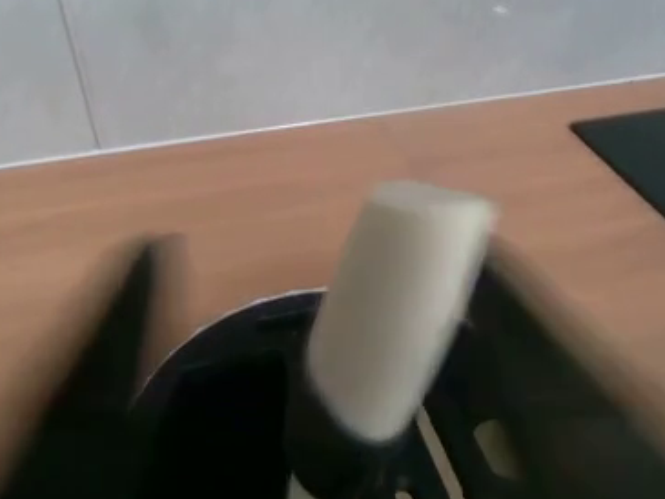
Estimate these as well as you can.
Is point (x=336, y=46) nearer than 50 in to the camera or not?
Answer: Yes.
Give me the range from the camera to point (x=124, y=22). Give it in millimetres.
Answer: 568
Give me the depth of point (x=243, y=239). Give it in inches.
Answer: 21.0
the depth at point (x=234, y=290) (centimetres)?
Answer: 48.4
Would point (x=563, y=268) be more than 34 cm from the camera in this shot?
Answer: Yes.
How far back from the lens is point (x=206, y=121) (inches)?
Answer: 26.2
